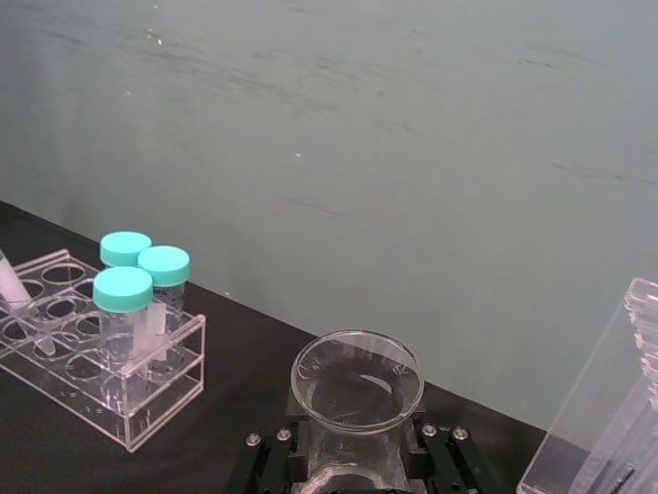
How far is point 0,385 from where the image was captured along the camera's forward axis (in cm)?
33.6

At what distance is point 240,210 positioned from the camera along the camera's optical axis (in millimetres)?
903

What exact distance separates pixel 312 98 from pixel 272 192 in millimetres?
198

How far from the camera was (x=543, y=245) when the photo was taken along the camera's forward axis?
676mm

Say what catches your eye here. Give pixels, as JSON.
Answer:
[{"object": "acrylic stand", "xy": [623, 425]}]

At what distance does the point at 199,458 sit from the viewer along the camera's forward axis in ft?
1.02

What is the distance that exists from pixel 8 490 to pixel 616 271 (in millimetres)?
733

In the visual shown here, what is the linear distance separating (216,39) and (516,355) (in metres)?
0.77

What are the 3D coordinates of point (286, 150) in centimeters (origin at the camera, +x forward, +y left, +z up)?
(80.5, 7.7, 17.5)

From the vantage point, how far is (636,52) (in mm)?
537

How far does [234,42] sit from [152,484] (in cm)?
70.4

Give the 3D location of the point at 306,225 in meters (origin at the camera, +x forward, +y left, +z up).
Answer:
(0.850, 0.043, 0.041)

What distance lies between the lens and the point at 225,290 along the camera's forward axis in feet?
3.32

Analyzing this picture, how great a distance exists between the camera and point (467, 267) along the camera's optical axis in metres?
0.75

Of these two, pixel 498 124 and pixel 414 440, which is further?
pixel 498 124

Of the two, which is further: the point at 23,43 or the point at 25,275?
the point at 23,43

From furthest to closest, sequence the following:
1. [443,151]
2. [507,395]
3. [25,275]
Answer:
[507,395] → [443,151] → [25,275]

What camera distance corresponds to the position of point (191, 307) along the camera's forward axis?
0.46 metres
